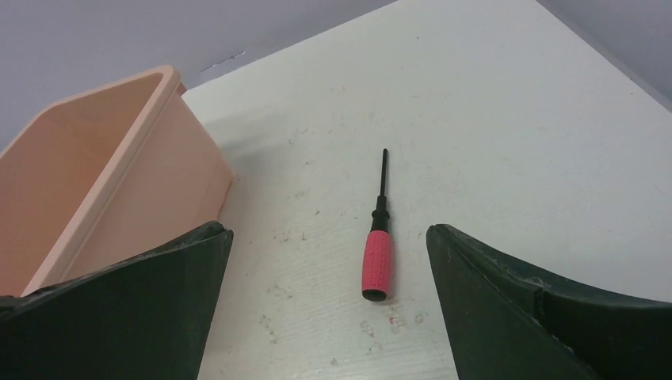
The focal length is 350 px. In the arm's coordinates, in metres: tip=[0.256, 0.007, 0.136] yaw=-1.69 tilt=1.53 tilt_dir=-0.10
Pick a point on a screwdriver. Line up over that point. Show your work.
Screwdriver: at (376, 268)
Going straight down, the gripper lands at: (397, 321)
Offset right in the image ≈ -0.007 m
Offset up in the image ≈ 0.035 m
Image right, in the arm's axes = (cos(yaw), sin(yaw)) = (cos(-1.69), sin(-1.69)) = (-0.119, -0.993)
Image up, in the arm's axes = (-sin(yaw), cos(yaw)) = (0.993, -0.119)
Move = offset right · image right + offset up · image up = -0.007 · (-0.119, -0.993) + 0.035 · (0.993, -0.119) = (0.036, 0.003) m
New position = tip + move = (0.256, 0.007) + (0.036, 0.003) = (0.292, 0.010) m
Length of the move = √(0.036² + 0.003²) = 0.036 m
Lined up before moving (within 0.02 m)? 0.036 ≥ 0.02, so no
